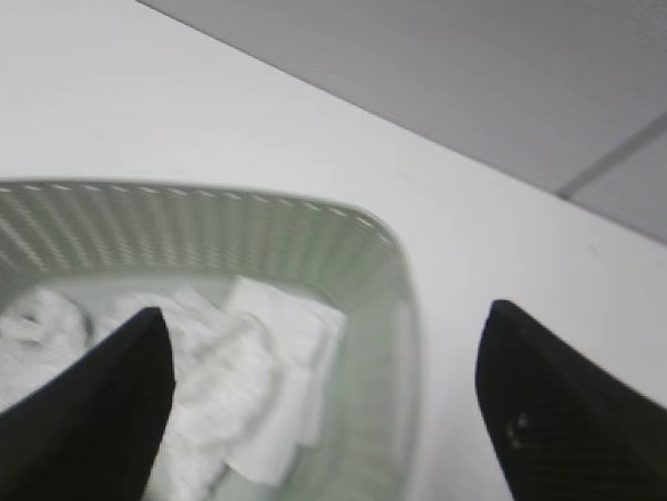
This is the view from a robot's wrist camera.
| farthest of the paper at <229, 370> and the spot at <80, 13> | the spot at <80, 13> |
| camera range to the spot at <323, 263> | 26.6 centimeters |
